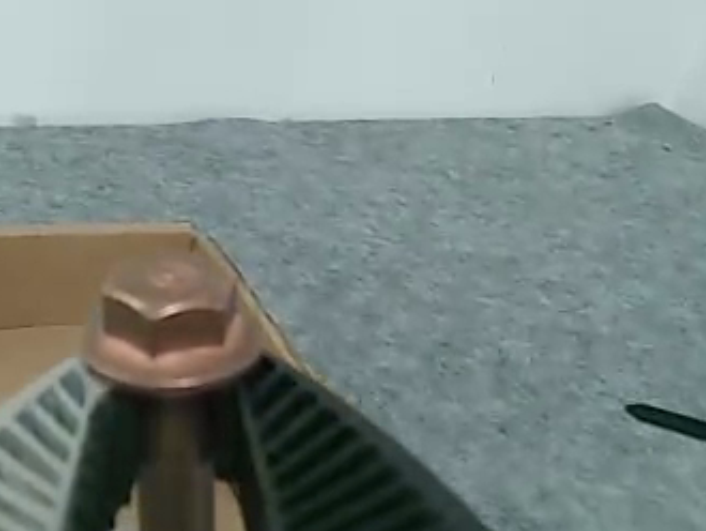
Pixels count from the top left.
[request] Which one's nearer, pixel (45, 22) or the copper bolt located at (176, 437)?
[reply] The copper bolt located at (176, 437)
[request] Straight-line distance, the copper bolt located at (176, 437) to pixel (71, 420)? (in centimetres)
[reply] 1.6 centimeters
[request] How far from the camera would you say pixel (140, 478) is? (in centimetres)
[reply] 12.0 centimeters
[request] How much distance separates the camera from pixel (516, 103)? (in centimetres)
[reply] 75.4 centimeters
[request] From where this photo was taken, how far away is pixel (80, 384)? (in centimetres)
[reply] 11.3 centimeters
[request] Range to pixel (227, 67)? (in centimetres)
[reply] 61.4 centimeters
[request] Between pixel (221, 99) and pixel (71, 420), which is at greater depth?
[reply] Pixel (221, 99)
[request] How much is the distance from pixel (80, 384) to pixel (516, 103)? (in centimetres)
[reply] 67.5 centimeters
